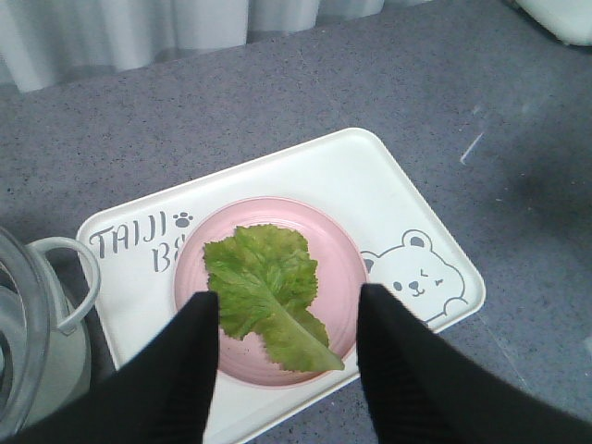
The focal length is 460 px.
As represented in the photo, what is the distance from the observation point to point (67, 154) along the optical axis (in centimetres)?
53.1

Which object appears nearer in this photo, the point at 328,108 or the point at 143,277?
the point at 143,277

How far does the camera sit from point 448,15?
0.776 metres

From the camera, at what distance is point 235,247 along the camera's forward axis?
47.5 centimetres

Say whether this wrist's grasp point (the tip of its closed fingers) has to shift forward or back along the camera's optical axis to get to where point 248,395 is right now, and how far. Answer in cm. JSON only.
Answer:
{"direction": "forward", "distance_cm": 29.9}

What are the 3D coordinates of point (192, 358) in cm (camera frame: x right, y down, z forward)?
(-1.8, 3.0, 9.0)

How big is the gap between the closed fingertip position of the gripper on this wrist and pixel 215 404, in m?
0.333

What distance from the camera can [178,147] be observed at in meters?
0.558

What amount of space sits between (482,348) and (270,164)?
30.8 centimetres

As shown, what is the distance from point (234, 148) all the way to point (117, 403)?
1.675ft

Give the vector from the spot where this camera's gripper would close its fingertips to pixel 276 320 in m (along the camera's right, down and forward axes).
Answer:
(-0.009, 0.081, 0.314)

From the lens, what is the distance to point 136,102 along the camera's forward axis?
1.926ft

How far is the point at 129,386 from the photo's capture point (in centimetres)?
7.3

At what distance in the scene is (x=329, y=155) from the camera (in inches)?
22.62

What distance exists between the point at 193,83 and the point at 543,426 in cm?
60.9

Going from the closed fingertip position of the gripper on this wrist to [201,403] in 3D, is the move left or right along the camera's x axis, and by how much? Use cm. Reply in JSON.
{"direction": "left", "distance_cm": 1.8}

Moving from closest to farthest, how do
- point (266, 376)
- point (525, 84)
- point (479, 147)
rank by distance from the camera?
point (266, 376) < point (479, 147) < point (525, 84)

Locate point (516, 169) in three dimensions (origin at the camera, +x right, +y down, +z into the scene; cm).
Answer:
(30.4, -4.5, 60.9)

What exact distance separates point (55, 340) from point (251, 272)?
19.0 cm

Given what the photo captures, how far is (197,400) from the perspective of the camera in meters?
0.094

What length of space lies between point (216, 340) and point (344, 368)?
12.72 inches

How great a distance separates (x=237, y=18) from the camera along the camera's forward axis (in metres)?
0.636

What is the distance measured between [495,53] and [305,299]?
537 millimetres

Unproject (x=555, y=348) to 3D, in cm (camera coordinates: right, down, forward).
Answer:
(28.7, 15.4, 49.2)

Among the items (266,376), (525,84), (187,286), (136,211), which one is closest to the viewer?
(266,376)

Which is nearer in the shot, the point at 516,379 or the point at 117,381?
the point at 117,381

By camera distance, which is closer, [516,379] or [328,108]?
[516,379]
